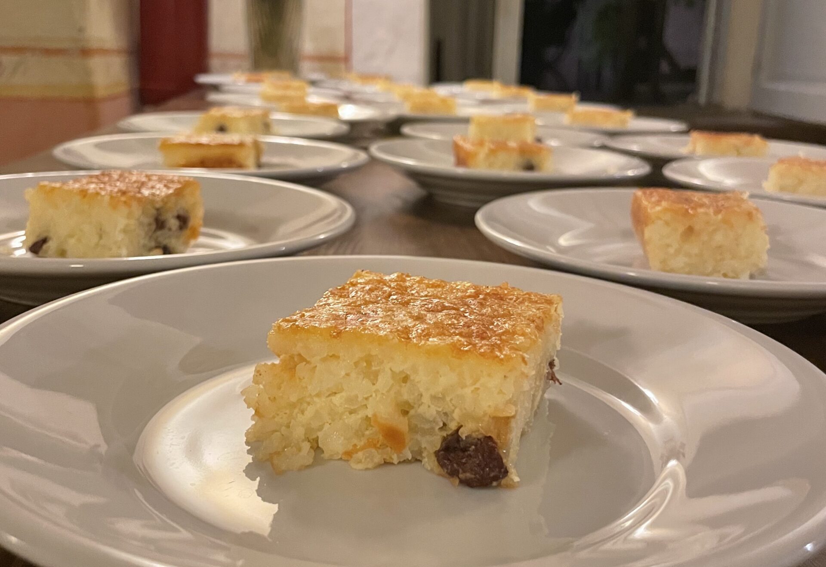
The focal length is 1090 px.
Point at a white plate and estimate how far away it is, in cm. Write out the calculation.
Location: (270, 159)
Edges: (52, 152), (367, 159)
Size in the image = √((367 - 52)² + (159 - 152)²) = 315 px
Physical size ≈ 21.0 cm
Distance from the camera = focal length × physical size / size in the image = 1090 × 21.0 / 315 = 72.7 cm
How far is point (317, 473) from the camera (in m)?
0.380
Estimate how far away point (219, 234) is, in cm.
58.1
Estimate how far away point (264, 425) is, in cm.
38.8
